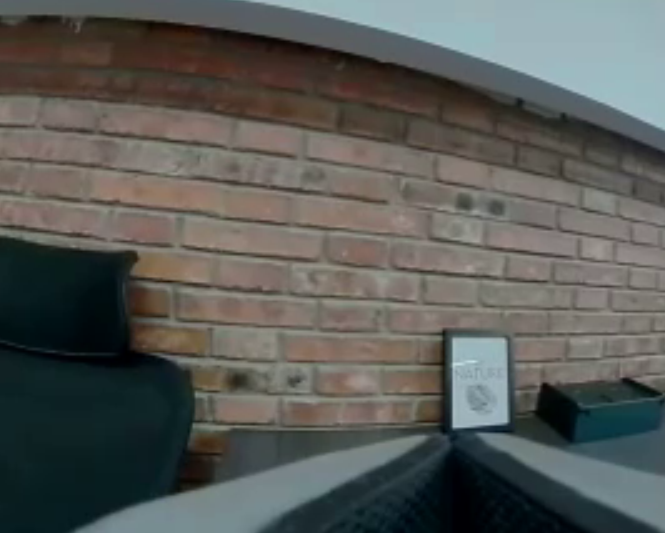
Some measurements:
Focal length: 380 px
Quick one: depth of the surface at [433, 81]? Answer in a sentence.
The distance between the lens and the surface at [433, 81] is 67.2 cm.
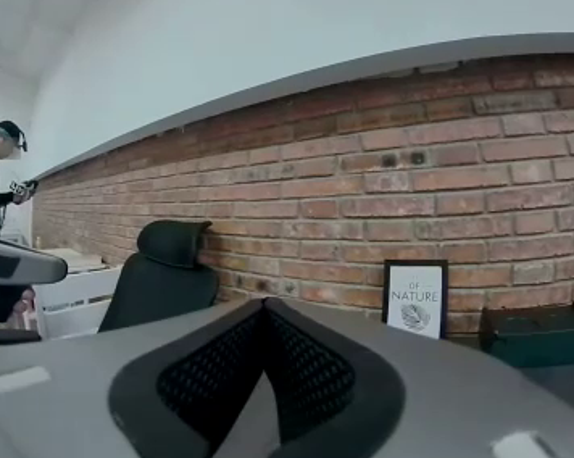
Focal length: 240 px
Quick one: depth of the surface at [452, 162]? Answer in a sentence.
The distance between the lens and the surface at [452, 162] is 52.2 cm.
